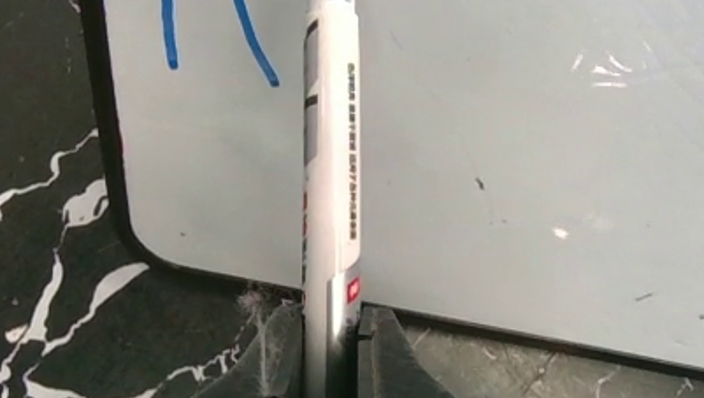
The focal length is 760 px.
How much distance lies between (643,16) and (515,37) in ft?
0.08

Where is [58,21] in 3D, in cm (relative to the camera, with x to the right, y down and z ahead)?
(-10.3, -6.2, 27.2)

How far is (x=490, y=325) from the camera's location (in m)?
0.23

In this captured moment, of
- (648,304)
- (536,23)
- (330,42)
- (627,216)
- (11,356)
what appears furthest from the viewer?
(11,356)

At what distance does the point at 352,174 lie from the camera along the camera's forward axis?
0.13 m

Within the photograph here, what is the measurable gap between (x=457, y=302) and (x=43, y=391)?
0.14 metres

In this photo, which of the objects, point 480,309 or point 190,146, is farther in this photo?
point 480,309

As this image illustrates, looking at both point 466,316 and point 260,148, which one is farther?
point 466,316

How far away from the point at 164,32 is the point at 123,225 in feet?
0.23

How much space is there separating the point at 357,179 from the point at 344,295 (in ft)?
0.07

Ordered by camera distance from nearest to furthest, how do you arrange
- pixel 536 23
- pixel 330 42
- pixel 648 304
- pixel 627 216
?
pixel 330 42 < pixel 536 23 < pixel 627 216 < pixel 648 304

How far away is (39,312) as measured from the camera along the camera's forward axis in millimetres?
253

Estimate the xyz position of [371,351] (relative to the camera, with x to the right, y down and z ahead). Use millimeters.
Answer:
(3, 23, 116)

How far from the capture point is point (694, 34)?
0.505 feet

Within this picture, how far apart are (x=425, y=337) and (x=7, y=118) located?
6.36 inches

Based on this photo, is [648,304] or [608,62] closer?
[608,62]

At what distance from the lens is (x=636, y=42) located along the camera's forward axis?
0.515 feet

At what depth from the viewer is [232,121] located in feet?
0.62

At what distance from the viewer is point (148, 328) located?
9.98 inches

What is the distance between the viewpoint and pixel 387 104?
17.9cm

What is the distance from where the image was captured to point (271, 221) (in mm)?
212

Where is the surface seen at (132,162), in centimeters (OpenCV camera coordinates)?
(-5.8, -1.0, 20.4)

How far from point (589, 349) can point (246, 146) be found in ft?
0.42
